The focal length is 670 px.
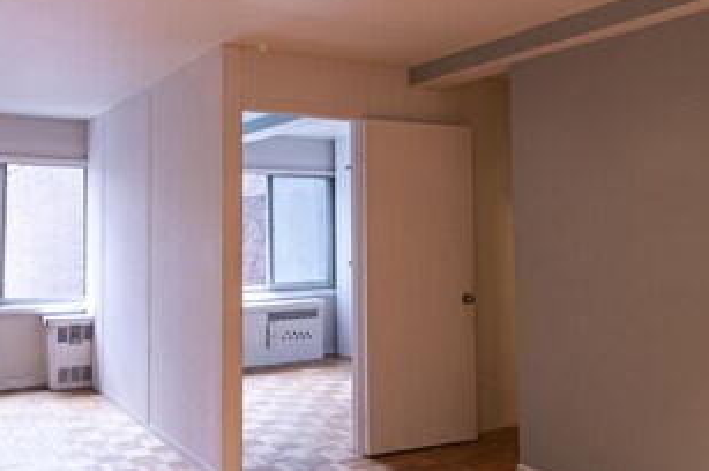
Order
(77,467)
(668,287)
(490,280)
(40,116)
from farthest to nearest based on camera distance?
(40,116) > (490,280) > (77,467) > (668,287)

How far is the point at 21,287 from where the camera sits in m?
6.10

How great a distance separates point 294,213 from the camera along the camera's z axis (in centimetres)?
796

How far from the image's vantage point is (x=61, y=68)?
4129 millimetres

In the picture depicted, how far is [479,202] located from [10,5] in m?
3.15

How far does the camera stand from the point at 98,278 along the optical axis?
19.3 ft

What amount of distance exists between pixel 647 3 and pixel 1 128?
17.3ft

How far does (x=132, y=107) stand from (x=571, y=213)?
3.29 m

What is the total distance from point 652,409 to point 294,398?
3222mm

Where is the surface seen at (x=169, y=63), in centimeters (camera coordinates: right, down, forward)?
(-118, -109, 411)

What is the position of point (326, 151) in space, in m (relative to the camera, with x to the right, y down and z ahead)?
(-0.36, -1.02, 8.05)

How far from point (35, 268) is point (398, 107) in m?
3.94

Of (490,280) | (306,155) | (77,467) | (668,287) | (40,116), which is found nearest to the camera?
(668,287)

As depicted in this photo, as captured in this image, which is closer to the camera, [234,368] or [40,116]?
[234,368]

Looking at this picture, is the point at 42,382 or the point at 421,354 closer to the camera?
the point at 421,354

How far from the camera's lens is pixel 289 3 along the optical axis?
10.1 ft

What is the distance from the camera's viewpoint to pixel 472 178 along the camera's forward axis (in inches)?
184

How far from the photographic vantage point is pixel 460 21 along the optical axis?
3472 mm

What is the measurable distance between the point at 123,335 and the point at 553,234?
337 centimetres

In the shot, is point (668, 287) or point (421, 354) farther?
point (421, 354)

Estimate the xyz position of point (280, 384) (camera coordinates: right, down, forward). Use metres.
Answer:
(-0.73, 1.41, 6.38)

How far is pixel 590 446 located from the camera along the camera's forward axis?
3.63 metres

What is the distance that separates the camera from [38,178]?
6.15 m
